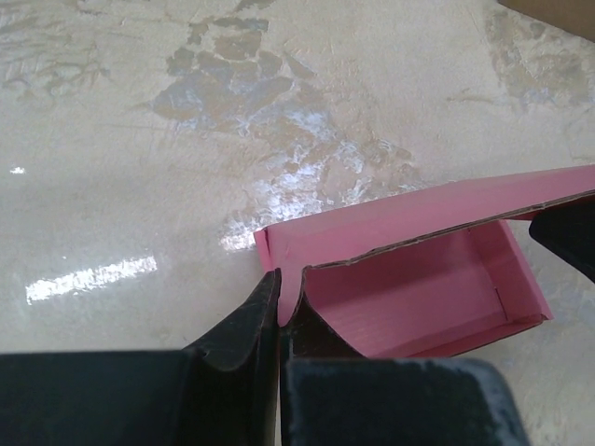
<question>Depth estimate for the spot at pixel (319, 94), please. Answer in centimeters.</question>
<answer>22.3 centimeters</answer>
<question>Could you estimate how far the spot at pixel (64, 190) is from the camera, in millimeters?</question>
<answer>191 millimeters</answer>
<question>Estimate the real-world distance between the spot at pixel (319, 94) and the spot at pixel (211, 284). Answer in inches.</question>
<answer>5.1 inches</answer>
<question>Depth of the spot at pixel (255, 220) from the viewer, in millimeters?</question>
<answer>202 millimeters</answer>
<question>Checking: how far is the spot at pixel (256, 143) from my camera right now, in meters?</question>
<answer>0.212 meters</answer>
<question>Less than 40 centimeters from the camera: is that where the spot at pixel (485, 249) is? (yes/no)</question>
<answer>yes</answer>
